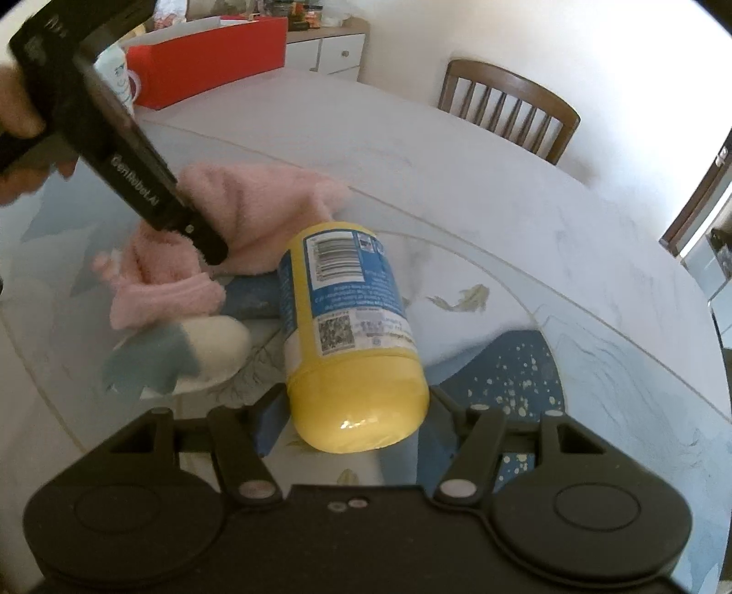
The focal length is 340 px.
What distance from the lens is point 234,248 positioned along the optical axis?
0.210 m

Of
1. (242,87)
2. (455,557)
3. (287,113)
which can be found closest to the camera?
(455,557)

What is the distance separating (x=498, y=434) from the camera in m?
0.078

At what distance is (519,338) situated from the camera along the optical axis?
0.719ft

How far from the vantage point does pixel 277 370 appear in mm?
188

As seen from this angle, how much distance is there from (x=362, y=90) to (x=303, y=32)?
1.715 feet

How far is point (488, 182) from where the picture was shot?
34.5 cm

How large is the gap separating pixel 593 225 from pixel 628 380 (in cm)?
22.5

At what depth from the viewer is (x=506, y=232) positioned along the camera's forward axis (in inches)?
11.48

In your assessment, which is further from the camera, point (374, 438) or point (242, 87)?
point (242, 87)

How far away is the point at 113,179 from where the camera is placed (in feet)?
0.396

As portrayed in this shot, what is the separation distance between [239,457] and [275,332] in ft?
0.458

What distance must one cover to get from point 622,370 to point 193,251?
0.331 metres

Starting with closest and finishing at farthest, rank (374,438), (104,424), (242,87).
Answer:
(374,438), (104,424), (242,87)

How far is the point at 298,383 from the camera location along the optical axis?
12.1 cm

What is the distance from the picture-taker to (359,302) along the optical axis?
13.4 centimetres

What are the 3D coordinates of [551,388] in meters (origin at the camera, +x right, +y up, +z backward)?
(0.128, -0.051, -0.198)

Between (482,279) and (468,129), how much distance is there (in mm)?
320

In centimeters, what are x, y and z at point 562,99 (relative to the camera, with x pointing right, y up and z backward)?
(60.9, 64.4, -73.9)

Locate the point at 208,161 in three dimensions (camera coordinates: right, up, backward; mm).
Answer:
(-154, 154, -295)

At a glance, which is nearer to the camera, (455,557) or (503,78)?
(455,557)

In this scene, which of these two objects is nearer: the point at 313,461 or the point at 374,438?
the point at 374,438

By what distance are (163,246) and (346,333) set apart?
5.18 inches
